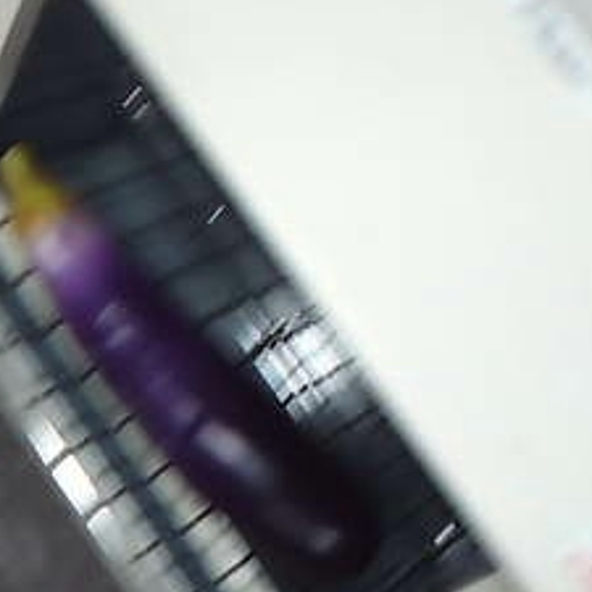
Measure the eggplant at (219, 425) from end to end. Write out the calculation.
True size ≈ 19.6 cm
Opposite edges: (5, 190), (354, 573)
Size in pixels = sqrt((354 - 5)^2 + (573 - 190)^2) = 518 px
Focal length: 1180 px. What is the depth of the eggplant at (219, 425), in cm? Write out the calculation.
Depth = focal length * true size / size in pixels = 1180 * 19.6 / 518 = 44.6 cm
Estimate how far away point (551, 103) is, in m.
0.466
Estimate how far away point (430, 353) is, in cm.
37.2
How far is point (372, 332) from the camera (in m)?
0.364
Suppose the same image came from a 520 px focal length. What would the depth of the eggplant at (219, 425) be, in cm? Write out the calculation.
Depth = focal length * true size / size in pixels = 520 * 19.6 / 518 = 19.7 cm
